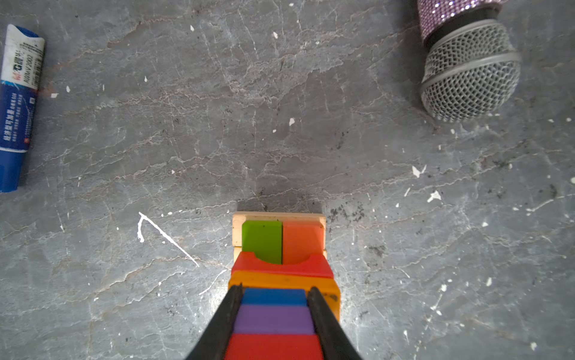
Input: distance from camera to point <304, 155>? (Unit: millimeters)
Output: 172 mm
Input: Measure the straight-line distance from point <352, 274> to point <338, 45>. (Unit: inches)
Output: 7.2 in
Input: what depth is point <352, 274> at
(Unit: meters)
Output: 0.172 m
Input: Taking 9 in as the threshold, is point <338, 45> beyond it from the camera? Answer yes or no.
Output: no
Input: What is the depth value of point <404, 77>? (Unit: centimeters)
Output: 16.6 cm
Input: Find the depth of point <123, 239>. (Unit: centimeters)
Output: 18.2 cm
